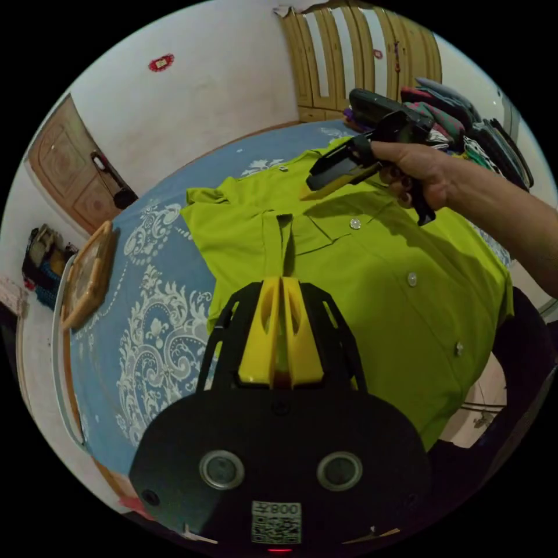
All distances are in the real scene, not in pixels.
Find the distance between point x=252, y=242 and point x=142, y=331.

33.5 cm

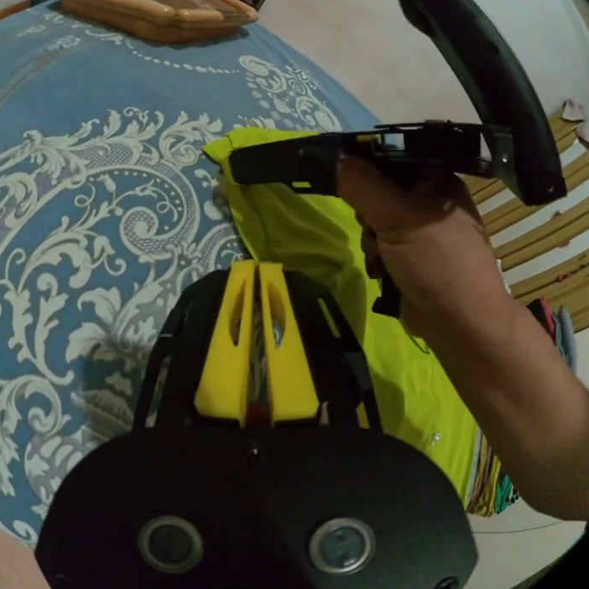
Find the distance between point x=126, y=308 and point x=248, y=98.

37.8 cm

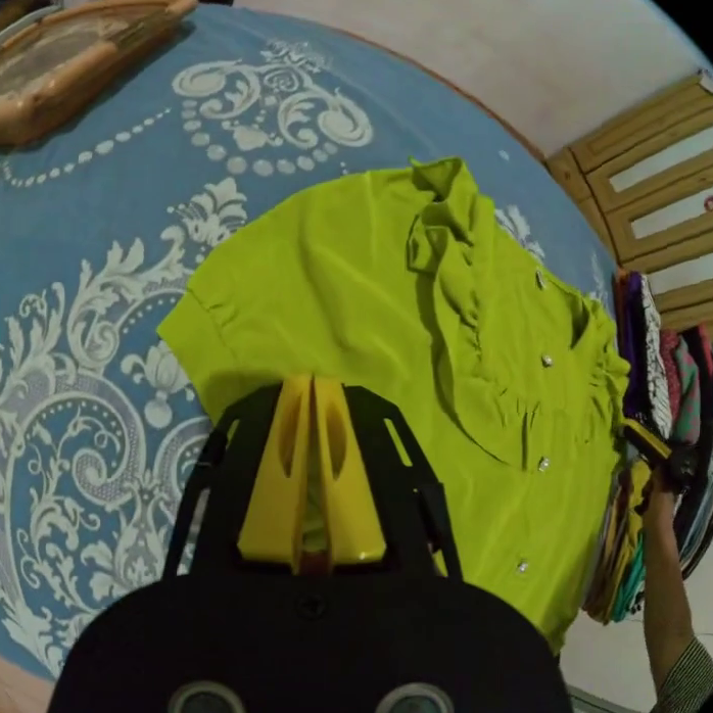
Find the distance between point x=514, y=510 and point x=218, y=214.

50.3 cm

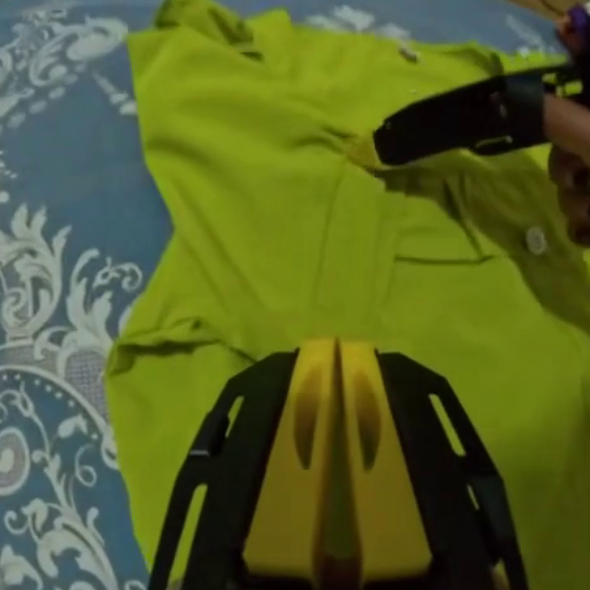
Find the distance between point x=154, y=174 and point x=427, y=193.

22.3 cm

